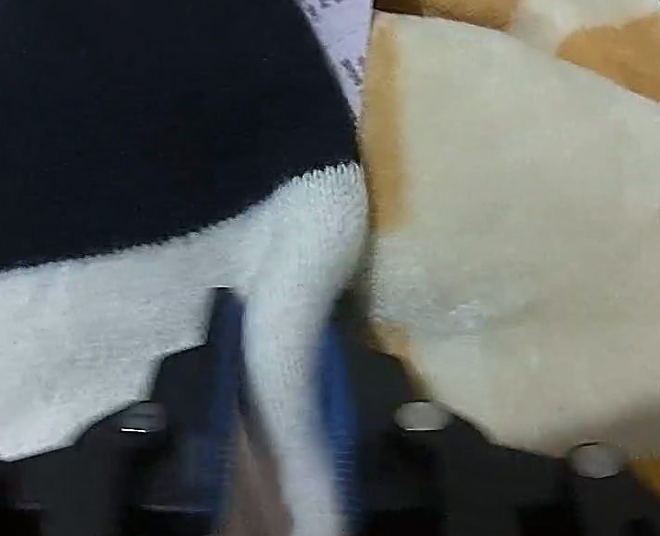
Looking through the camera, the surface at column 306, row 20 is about 0.124 m away.
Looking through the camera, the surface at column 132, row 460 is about 0.073 m away.
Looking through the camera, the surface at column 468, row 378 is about 0.107 m away.
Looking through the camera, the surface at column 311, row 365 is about 0.103 m away.
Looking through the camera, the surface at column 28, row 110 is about 0.119 m away.
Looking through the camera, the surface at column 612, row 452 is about 0.075 m away.
